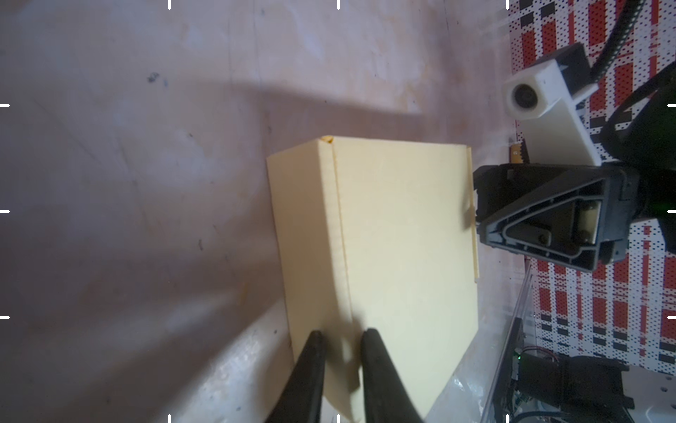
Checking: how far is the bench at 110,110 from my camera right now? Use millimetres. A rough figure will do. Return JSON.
{"value_mm": 73}
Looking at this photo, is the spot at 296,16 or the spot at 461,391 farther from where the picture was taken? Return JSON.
{"value": "spot at 461,391"}
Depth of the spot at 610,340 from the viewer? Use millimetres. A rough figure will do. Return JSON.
{"value_mm": 601}
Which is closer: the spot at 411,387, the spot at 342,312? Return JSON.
{"value": "spot at 342,312"}
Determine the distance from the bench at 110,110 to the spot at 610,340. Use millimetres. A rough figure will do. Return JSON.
{"value_mm": 976}
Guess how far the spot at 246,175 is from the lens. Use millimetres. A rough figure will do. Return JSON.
{"value_mm": 103}
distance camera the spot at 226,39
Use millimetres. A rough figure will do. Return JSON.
{"value_mm": 96}
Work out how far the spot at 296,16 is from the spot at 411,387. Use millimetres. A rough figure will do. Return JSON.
{"value_mm": 187}
